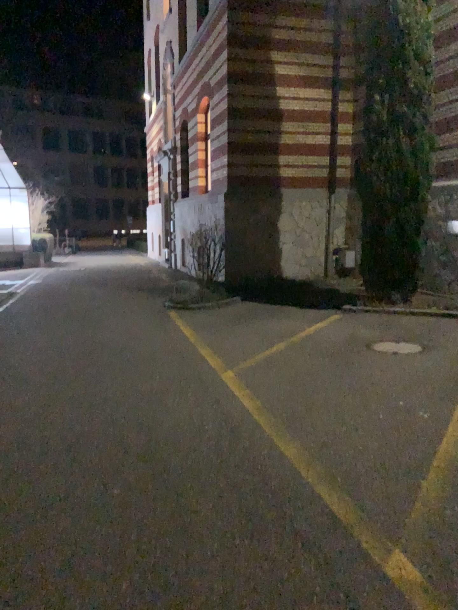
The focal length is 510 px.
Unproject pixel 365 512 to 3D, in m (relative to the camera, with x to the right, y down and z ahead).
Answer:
(0.73, 1.14, 2.71)

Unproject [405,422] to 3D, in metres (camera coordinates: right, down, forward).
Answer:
(1.36, 0.95, 3.90)

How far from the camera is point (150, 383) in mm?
4965

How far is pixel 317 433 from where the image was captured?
12.3ft

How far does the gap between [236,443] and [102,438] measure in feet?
3.26

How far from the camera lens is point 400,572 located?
2227 mm

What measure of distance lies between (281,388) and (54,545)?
105 inches

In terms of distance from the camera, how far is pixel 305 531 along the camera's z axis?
2562 mm

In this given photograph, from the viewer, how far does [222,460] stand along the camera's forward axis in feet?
11.1

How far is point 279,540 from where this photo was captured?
2492 mm

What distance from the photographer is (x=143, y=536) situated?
2557mm

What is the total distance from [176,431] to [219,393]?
89 cm

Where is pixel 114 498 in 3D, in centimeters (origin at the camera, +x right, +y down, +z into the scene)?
(-65, 115, 293)

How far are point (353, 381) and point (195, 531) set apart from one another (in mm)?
2736

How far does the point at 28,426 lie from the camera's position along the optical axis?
4.02m

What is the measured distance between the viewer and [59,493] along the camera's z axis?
2.99 metres

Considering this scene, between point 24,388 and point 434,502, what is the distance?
12.3 ft
